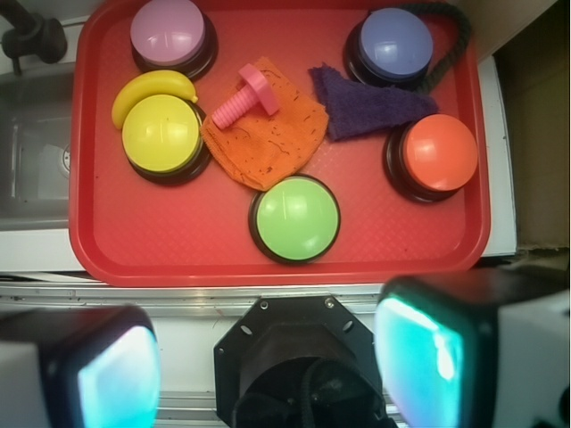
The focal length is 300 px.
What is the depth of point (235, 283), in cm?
27.7
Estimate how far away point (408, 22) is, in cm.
26.6
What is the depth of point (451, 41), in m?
0.295
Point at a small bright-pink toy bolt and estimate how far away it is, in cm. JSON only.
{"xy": [245, 100], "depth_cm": 25.8}
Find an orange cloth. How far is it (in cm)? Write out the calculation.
Pixel: (268, 142)
Edge pixels: (227, 172), (300, 91)
Size in the image = √((300 - 227)² + (172 - 91)²) = 109 px
Actual size ≈ 10.5 cm
Depth = focal length × actual size / size in the image = 300 × 10.5 / 109 = 28.9 cm
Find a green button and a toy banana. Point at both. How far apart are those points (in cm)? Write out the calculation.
Green button: pixel (296, 217), depth ≈ 25.4 cm
Toy banana: pixel (147, 89), depth ≈ 26.1 cm
Difference across the image ≈ 17.7 cm
Depth difference = 26.1 - 25.4 = 0.7 cm
Distance = √(difference across the image² + depth difference²) = √(17.7² + 0.7²) = 17.7 cm
